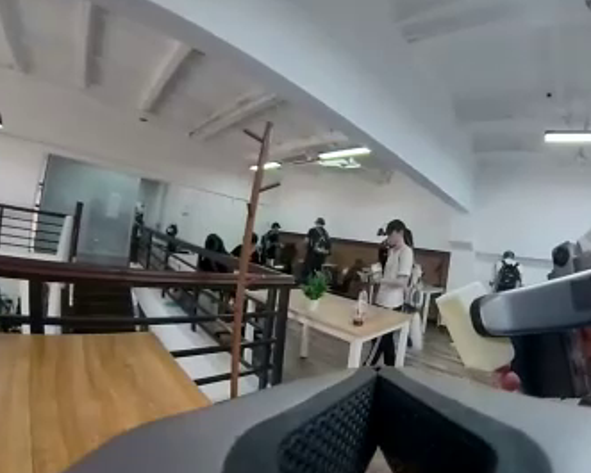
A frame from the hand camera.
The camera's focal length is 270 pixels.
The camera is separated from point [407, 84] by 7.4 ft.
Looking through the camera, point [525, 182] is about 9.9 ft away.
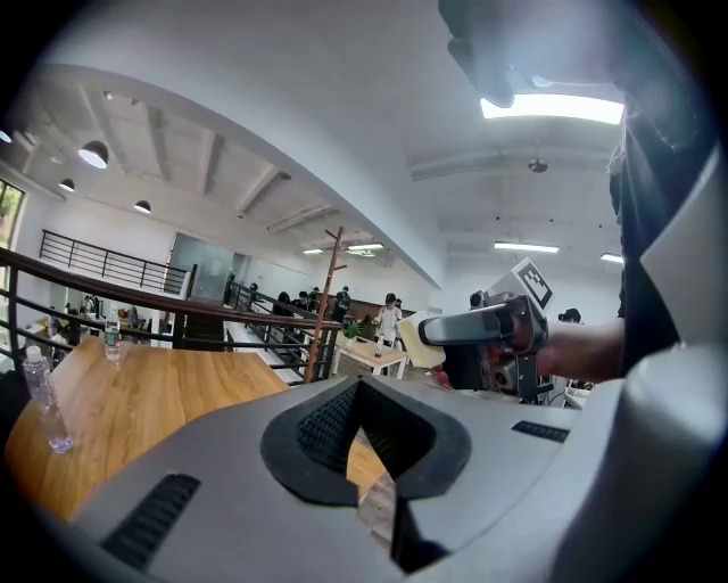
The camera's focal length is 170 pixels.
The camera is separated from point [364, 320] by 17.7 ft.
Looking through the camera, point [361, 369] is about 10.7 ft away.
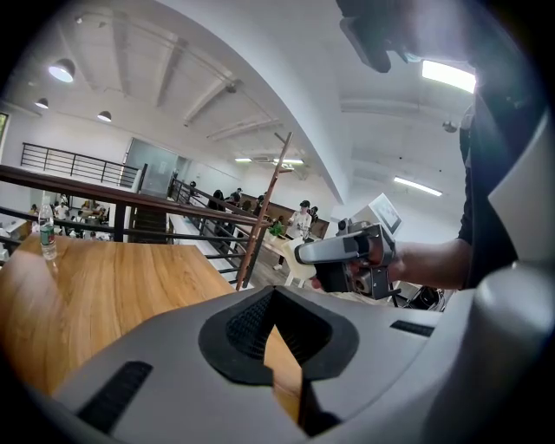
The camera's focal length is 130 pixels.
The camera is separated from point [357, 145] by 8.7 ft.
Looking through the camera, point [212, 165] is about 17.6 ft away.
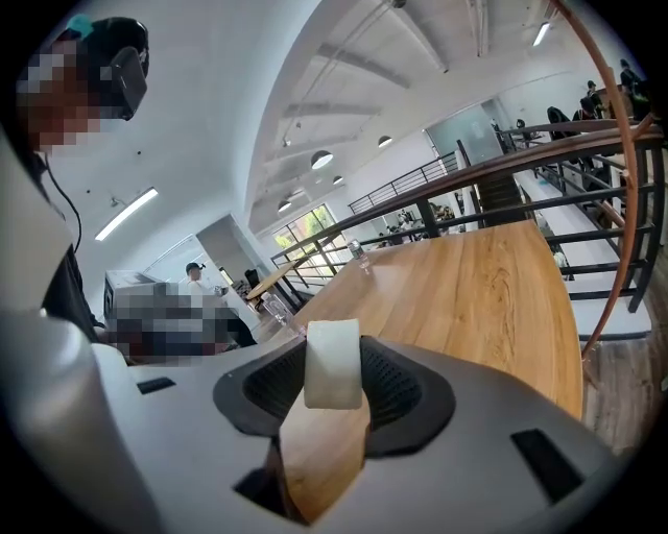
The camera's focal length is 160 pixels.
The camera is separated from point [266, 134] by 4.0 ft.
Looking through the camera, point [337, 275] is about 3.2 ft away.
